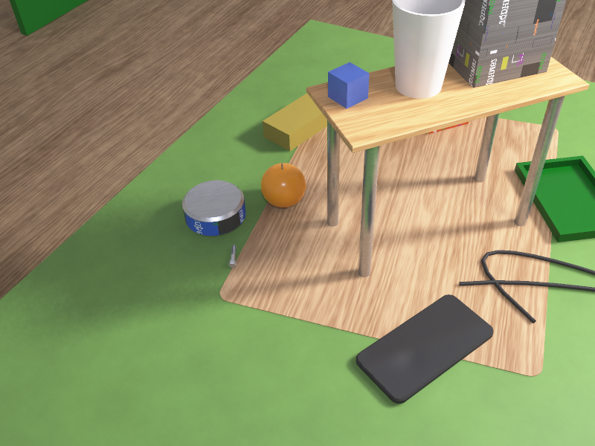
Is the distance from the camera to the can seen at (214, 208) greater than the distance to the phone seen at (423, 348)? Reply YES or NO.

YES.

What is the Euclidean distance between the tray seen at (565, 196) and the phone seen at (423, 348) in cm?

About 34.8 cm.

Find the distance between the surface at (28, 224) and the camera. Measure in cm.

About 217.5 cm.

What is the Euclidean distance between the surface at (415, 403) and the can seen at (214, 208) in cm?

About 36.5 cm.

